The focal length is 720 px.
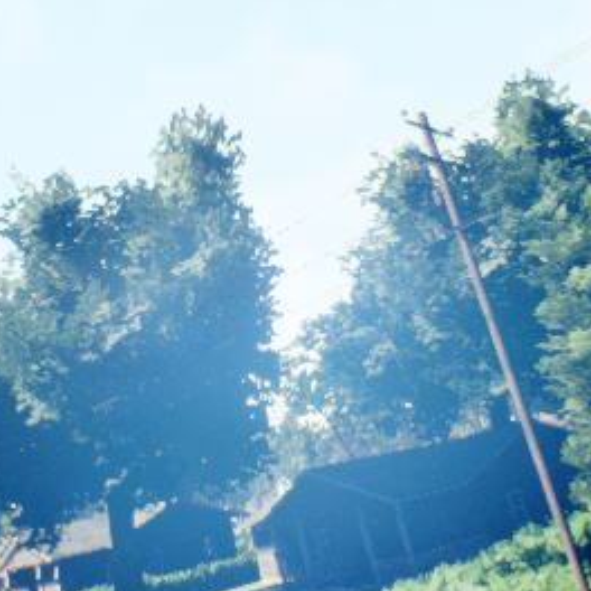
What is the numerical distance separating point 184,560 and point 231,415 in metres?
27.8

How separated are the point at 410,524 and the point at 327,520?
22.4ft

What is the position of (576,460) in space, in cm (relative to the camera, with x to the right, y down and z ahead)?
(932, 555, 2524)

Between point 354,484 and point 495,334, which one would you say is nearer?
point 495,334

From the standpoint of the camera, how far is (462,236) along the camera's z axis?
15.9 m

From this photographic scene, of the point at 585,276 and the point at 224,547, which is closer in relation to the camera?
the point at 585,276

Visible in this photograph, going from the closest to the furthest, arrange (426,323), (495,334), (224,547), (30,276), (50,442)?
(495,334), (50,442), (30,276), (426,323), (224,547)

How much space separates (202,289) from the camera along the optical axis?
30.0m

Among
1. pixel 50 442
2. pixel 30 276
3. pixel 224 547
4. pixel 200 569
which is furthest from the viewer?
pixel 224 547

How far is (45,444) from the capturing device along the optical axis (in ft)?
108

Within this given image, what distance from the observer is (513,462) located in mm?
37154

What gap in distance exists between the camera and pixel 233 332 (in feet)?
103

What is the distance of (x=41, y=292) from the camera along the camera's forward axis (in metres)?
34.5

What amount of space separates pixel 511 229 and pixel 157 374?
24.0 m

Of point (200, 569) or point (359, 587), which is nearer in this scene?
point (359, 587)

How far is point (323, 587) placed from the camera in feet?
122

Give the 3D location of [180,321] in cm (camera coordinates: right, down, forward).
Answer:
(-521, 115, 3126)

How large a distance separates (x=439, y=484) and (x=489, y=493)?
3395 mm

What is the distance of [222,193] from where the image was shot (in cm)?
3392

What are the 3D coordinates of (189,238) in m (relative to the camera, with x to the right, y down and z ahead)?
(-4.93, -2.55, 31.95)

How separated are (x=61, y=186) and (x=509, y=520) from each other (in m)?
28.0

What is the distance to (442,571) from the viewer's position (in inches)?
748

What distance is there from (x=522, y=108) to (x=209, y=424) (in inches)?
1124
